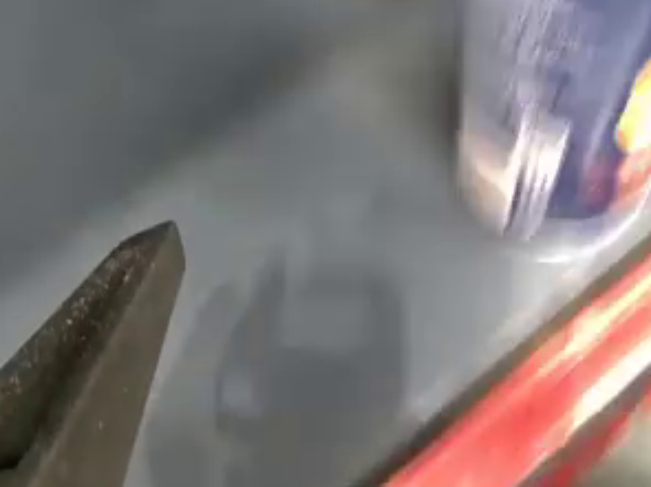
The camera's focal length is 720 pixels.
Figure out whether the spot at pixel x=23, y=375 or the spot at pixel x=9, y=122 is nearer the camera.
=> spot at pixel x=23, y=375
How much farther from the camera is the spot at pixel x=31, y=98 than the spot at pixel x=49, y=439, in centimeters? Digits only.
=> 16.4
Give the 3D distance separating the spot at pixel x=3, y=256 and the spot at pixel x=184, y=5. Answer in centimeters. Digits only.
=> 10.1
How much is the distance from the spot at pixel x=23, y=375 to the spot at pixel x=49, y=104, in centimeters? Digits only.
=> 17.1
